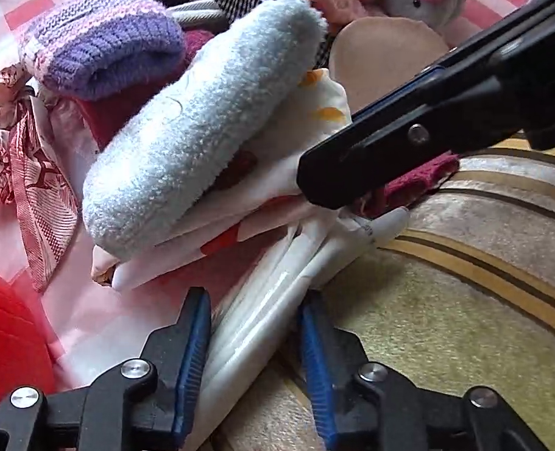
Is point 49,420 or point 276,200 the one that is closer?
point 49,420

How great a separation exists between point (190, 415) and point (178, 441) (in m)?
0.01

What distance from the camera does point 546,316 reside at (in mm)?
97

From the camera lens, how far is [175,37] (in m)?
0.16

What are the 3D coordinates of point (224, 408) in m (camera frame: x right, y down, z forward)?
(-0.016, 0.057, 0.106)

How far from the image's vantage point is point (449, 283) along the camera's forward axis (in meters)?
0.12

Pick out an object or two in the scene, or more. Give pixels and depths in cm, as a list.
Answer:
- fluffy light-blue sock (192, 127): 10.2 cm
- striped velvet cushion (533, 328): 9.6 cm
- white printed cloth (259, 218): 11.8 cm
- purple knit sock (106, 47): 13.7 cm

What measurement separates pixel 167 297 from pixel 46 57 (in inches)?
4.95

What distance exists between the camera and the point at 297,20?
0.10 metres

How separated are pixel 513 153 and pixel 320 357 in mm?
146

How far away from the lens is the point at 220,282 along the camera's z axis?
165 millimetres

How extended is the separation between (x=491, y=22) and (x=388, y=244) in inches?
11.30

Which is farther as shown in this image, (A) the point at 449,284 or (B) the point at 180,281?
(B) the point at 180,281

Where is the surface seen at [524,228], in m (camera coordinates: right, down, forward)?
(0.096, 0.003, 0.123)

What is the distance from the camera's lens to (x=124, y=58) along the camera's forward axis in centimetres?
14.4

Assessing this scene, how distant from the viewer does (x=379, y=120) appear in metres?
0.09

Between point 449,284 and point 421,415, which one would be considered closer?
point 421,415

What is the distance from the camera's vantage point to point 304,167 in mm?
104
